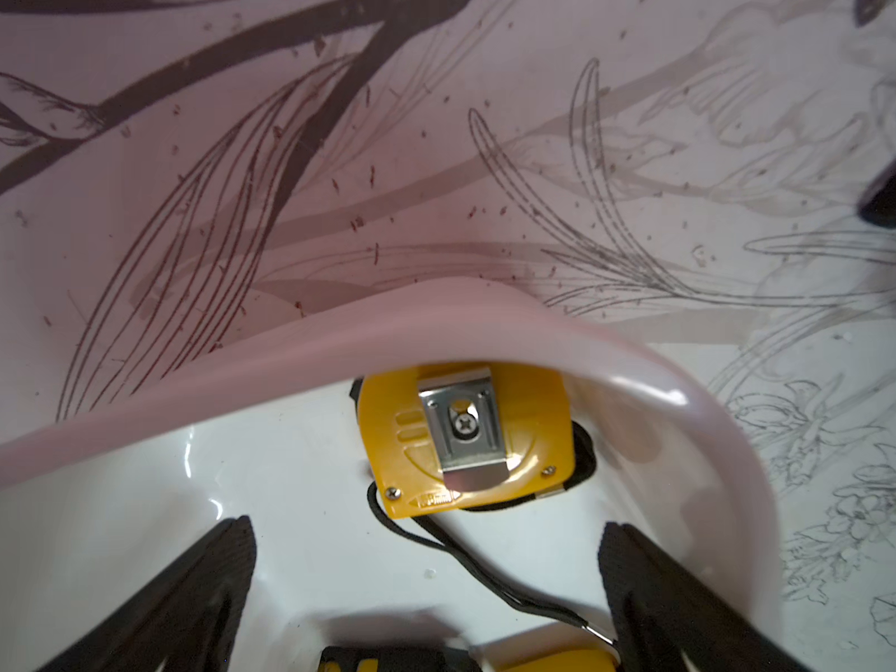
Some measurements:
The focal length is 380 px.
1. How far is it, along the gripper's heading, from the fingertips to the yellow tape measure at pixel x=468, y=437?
1.2 centimetres
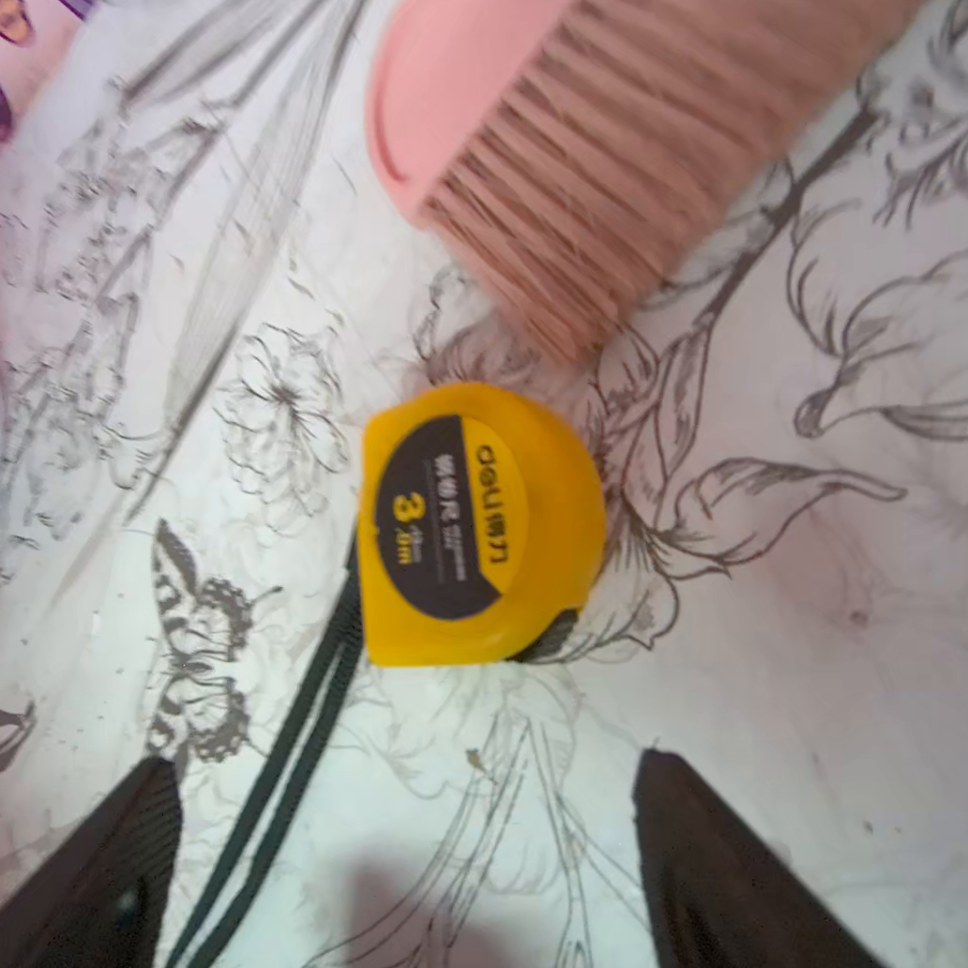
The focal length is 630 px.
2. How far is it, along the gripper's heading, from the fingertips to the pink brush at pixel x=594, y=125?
9.6 centimetres
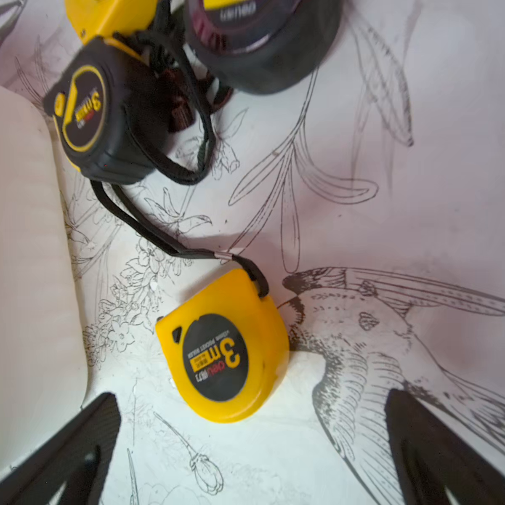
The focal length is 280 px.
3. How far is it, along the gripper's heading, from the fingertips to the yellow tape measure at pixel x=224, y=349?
2.7 centimetres
